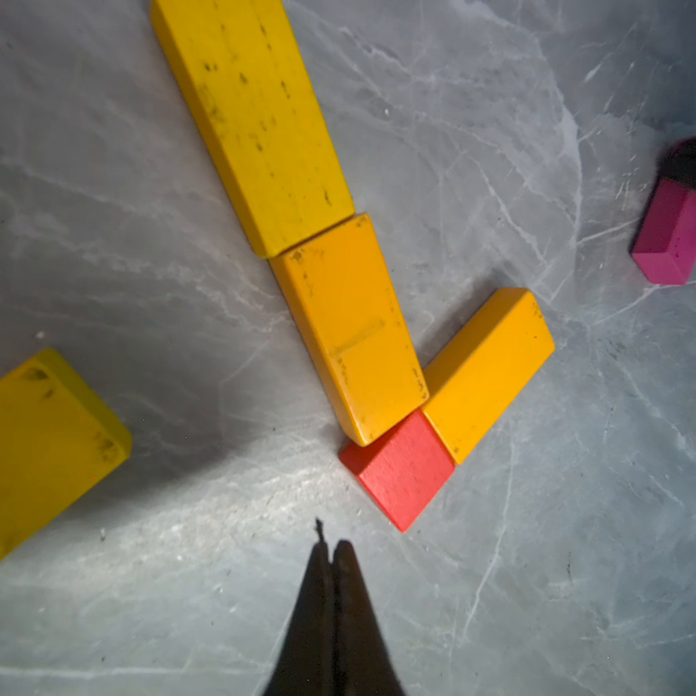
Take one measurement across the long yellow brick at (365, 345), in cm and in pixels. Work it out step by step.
True span ≈ 6.0 cm
Opposite edges: (318, 237), (398, 421)
Span in the image = √((398 − 318)² + (421 − 237)²) = 201 px
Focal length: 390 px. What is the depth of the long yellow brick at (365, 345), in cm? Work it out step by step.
Distance from the camera = focal length × true span / span in the image = 390 × 6.0 / 201 = 11.6 cm
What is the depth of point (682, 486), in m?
0.25
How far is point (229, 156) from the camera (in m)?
0.10
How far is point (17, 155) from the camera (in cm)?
8.8
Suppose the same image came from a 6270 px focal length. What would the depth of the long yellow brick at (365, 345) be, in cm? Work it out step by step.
Distance from the camera = focal length × true span / span in the image = 6270 × 6.0 / 201 = 187.2 cm
